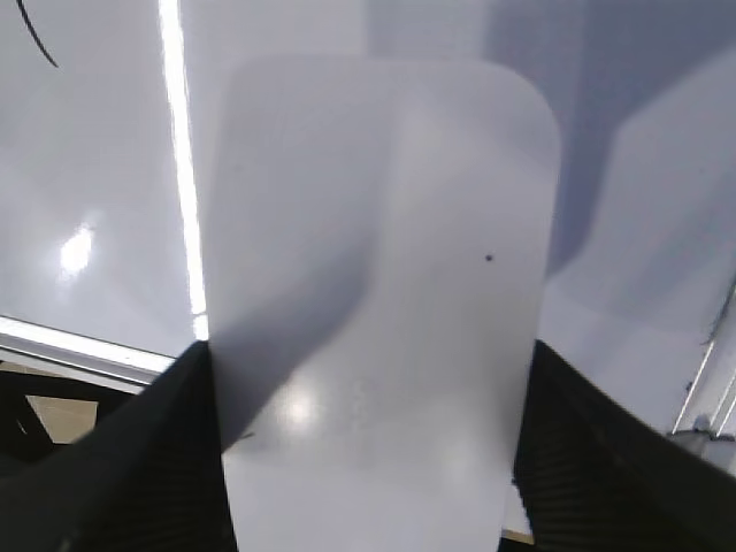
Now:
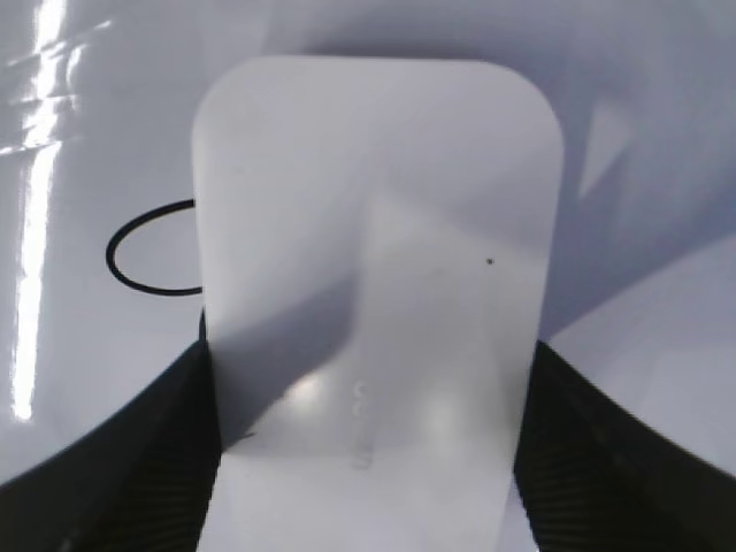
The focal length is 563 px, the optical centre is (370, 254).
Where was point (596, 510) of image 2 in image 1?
on the gripper
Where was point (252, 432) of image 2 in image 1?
moved
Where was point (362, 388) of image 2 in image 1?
moved
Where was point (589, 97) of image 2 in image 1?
out of view
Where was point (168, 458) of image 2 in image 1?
on the gripper
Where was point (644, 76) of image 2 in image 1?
out of view
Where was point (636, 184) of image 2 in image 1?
out of view
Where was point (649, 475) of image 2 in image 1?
on the gripper
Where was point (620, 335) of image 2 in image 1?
out of view
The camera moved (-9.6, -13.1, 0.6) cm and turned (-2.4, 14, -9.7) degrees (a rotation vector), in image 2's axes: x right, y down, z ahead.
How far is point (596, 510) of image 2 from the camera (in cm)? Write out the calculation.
Same point in image 1: it moves with the camera, so can't triangulate
Depth ≈ 7.5 cm
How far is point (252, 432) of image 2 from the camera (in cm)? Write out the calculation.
Same point in image 1: it moved, so can't triangulate
Depth ≈ 11.7 cm
